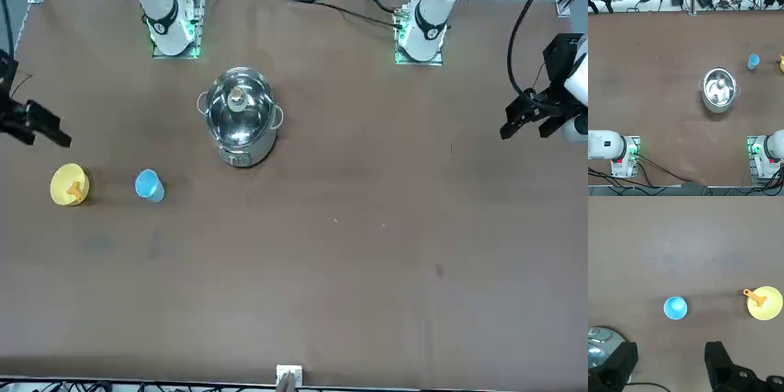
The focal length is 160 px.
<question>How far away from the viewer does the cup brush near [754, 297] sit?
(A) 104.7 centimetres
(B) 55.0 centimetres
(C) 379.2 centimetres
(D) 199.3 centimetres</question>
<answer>(B)</answer>
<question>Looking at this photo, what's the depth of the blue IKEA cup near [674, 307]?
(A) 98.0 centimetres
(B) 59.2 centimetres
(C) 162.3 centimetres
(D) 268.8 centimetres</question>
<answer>(B)</answer>
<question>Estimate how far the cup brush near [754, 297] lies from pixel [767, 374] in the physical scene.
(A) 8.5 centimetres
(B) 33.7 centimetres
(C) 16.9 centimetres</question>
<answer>(B)</answer>
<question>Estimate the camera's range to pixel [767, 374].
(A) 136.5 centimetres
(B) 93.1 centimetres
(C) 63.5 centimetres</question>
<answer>(C)</answer>
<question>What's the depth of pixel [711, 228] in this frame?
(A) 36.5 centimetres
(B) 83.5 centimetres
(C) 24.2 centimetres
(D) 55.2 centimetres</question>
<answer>(D)</answer>
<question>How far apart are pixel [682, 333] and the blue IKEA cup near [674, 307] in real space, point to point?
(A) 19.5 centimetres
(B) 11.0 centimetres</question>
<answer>(B)</answer>
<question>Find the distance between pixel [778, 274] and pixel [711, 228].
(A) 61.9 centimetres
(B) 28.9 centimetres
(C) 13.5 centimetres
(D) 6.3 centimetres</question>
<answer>(B)</answer>
